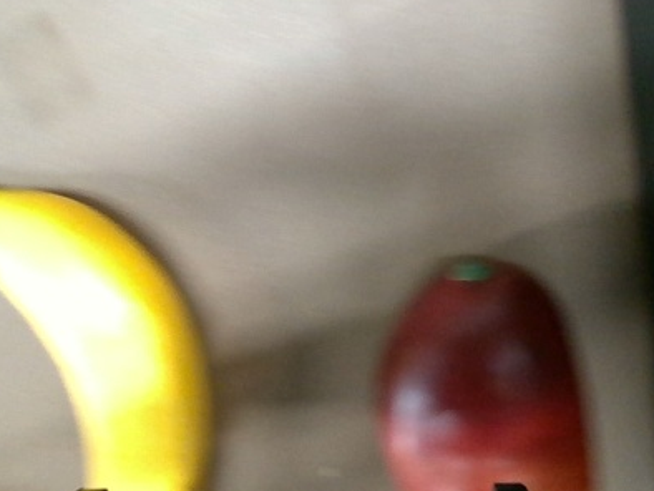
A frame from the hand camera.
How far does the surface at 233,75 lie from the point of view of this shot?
0.201 metres from the camera.
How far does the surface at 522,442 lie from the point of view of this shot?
0.172 metres from the camera.
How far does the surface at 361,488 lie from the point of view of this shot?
0.241 metres from the camera.
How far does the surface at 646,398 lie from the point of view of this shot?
0.227 metres from the camera.
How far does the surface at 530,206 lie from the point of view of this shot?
0.210 metres from the camera.
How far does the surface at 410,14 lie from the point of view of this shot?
0.195 metres from the camera.
